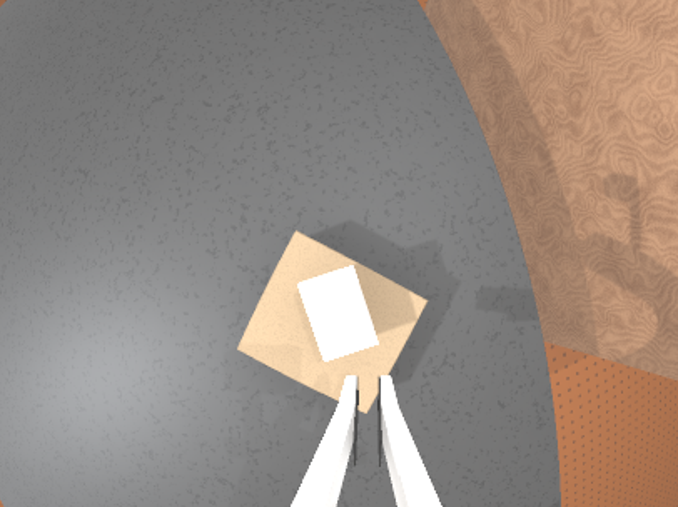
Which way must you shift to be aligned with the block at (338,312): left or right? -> From what I can see, left.
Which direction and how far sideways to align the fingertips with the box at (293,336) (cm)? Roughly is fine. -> Roughly 5 centimetres to the left.
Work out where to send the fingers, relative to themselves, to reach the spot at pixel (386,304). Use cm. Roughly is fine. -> Approximately 1 centimetre to the right, 0 centimetres up and 8 centimetres forward.
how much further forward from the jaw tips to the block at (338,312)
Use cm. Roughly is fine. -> Around 5 centimetres to go.
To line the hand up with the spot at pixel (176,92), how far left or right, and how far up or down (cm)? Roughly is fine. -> That's 17 centimetres to the left and 17 centimetres up.
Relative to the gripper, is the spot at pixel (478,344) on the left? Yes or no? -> no
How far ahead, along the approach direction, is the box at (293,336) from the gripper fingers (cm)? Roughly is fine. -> Close to 6 centimetres.
